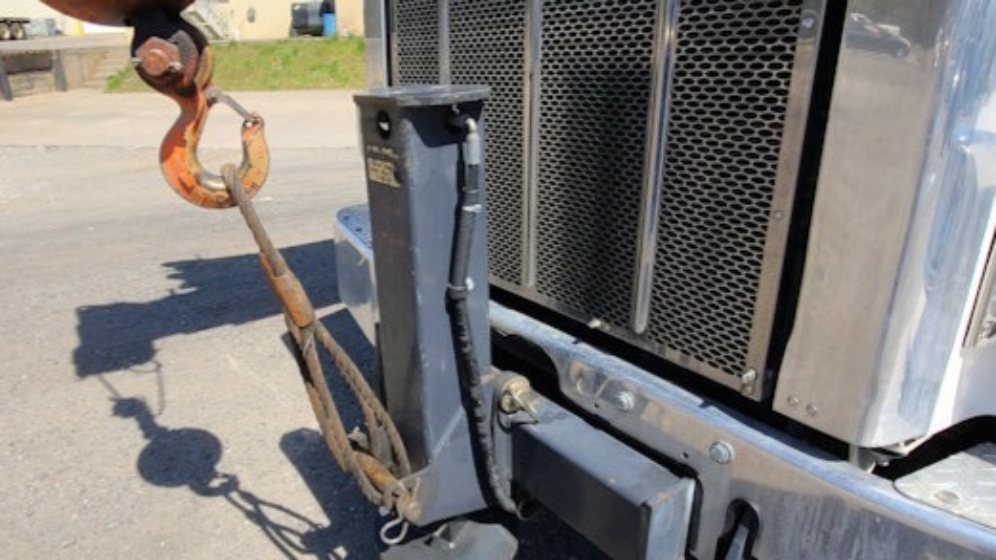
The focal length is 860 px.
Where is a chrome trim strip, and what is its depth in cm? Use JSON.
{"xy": [666, 27], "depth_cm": 138.5}
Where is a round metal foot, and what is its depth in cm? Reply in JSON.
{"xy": [454, 557], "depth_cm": 167.2}
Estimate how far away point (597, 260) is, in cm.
163.8
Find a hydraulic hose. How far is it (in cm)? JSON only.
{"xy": [459, 314], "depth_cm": 150.0}
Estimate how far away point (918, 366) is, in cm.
118.1
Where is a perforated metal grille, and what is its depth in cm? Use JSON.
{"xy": [599, 37], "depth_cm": 151.1}
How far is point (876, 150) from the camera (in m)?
1.134
